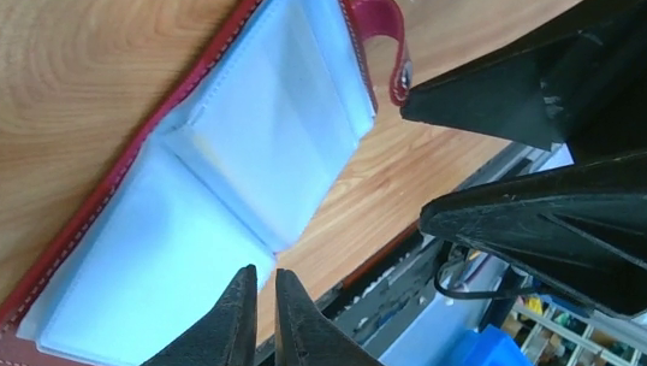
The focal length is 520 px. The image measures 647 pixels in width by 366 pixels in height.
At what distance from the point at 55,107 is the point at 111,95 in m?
0.015

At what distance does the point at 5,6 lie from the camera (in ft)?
0.329

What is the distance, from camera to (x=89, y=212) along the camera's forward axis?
0.435ft

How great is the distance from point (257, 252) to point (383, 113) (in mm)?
101

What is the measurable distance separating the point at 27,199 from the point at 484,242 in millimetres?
141

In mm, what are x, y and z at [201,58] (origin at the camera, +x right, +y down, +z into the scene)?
(-35, -35, 146)

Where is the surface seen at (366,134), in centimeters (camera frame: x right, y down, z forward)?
(2.0, -2.3, 25.7)

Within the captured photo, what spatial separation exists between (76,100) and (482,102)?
0.466ft

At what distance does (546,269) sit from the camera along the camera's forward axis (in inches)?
7.25

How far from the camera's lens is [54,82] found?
0.115m

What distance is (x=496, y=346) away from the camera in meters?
0.823

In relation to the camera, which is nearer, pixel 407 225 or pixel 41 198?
pixel 41 198

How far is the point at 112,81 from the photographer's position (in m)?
0.127

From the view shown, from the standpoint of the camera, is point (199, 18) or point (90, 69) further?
point (199, 18)

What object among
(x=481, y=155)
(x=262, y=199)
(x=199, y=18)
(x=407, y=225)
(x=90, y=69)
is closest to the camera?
(x=90, y=69)

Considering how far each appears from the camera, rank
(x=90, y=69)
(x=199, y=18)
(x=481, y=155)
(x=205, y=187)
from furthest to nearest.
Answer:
(x=481, y=155) → (x=205, y=187) → (x=199, y=18) → (x=90, y=69)

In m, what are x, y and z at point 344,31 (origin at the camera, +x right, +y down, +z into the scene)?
(0.007, -0.053, 0.188)

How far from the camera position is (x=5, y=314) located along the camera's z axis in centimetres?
12.4

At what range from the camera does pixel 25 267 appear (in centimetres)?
12.7

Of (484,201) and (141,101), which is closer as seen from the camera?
(141,101)

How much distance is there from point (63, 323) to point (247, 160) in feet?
0.249

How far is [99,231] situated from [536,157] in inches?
21.57

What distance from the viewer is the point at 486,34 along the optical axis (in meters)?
0.331
